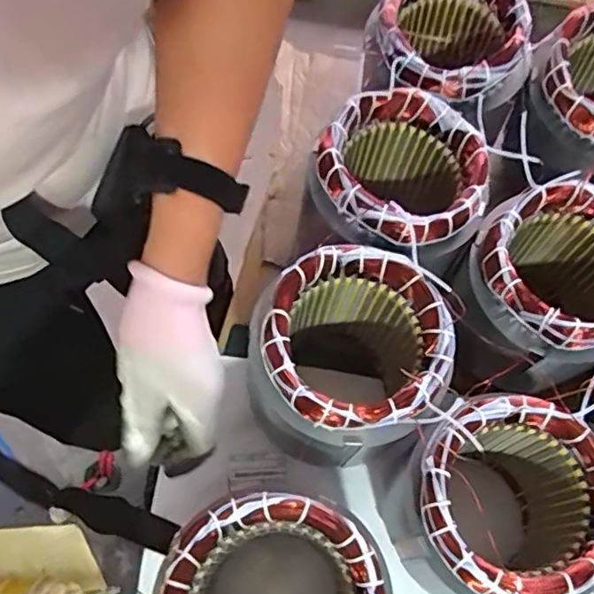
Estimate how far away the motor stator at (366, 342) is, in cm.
47.7
